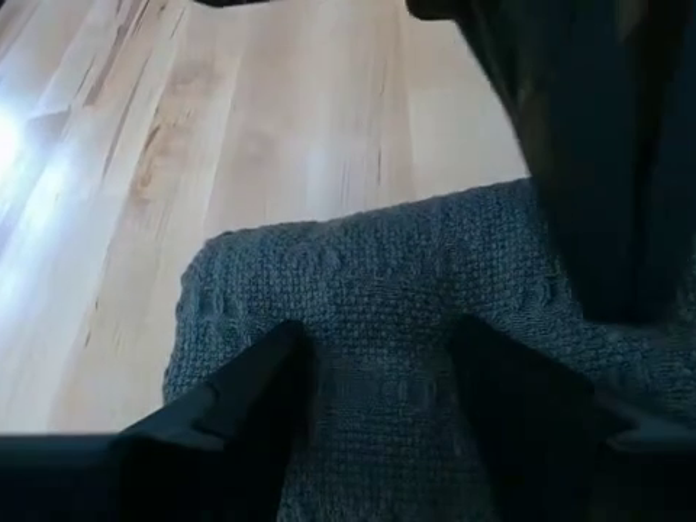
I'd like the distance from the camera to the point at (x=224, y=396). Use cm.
~6.7 cm

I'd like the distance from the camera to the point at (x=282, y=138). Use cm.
~18.1 cm

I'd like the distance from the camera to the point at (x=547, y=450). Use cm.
~7.0 cm

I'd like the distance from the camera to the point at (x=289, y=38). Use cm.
~21.3 cm

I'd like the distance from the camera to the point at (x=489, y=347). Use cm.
~9.0 cm

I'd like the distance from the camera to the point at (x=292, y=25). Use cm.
~21.7 cm

